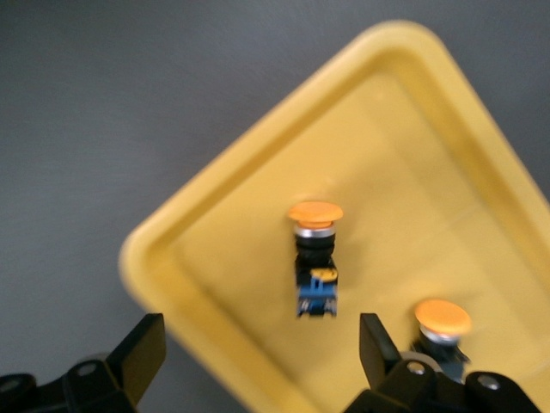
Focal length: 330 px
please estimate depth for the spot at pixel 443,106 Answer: About 0.219 m
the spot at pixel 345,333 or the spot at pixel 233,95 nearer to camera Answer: The spot at pixel 233,95
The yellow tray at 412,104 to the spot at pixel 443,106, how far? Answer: About 0.022 m
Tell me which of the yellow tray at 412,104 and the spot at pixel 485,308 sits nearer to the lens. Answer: The yellow tray at 412,104
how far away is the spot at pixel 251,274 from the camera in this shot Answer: About 0.265 m
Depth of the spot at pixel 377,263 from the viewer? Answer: About 0.262 m
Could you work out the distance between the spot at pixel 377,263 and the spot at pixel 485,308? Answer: About 0.099 m
